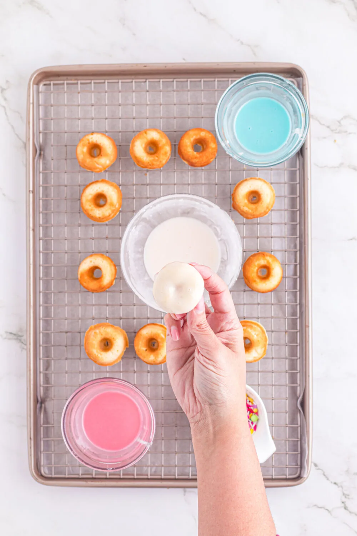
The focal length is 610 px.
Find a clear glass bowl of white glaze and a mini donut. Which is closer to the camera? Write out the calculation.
Clear glass bowl of white glaze: at (167, 213), depth ≈ 65.0 cm
Mini donut: at (177, 288), depth ≈ 52.8 cm
Depths: 52.8 < 65.0
Answer: mini donut
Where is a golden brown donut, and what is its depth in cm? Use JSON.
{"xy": [105, 343], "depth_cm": 65.6}
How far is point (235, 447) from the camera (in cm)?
53.6
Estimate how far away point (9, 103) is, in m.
0.68
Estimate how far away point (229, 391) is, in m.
0.54
